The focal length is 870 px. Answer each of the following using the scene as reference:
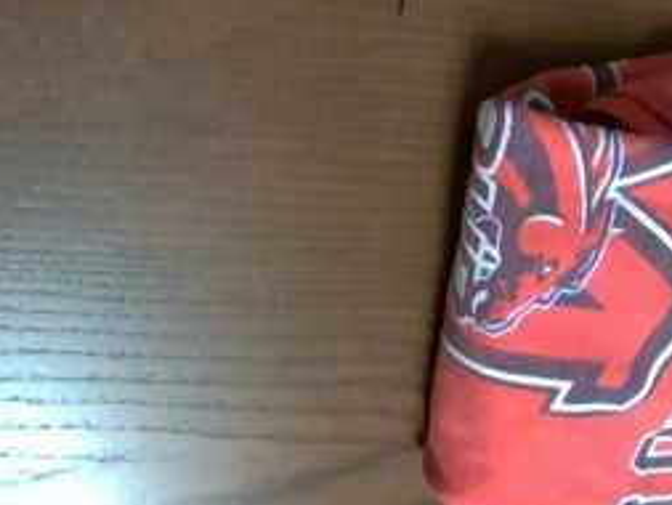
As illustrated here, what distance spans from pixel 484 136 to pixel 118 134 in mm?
104

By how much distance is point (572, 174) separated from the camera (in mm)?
248

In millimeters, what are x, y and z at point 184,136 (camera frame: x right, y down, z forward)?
(-43, -32, 240)

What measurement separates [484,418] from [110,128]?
0.139m

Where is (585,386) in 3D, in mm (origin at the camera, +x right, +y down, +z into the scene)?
(72, 40, 265)

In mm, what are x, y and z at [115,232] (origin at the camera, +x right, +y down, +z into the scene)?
(-63, -6, 240)

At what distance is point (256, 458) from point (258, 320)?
1.94 inches

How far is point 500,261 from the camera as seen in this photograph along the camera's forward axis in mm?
251

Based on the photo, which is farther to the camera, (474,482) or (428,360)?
(428,360)

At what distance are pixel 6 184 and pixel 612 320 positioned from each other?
0.175m

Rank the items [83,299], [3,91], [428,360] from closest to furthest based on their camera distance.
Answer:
[3,91]
[83,299]
[428,360]

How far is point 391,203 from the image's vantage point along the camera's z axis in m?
0.272

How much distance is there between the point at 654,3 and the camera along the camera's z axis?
287 millimetres

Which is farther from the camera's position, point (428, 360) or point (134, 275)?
point (428, 360)

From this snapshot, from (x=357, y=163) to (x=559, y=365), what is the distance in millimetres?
83

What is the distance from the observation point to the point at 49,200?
9.04 inches

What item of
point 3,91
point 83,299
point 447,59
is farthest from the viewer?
point 447,59

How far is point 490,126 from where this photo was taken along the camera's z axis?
25.2 centimetres

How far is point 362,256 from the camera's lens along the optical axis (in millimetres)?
273

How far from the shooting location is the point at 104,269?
242 millimetres

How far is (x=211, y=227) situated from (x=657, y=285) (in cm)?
12.9

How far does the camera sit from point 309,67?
248 mm

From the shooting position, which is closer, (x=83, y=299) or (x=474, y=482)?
(x=83, y=299)
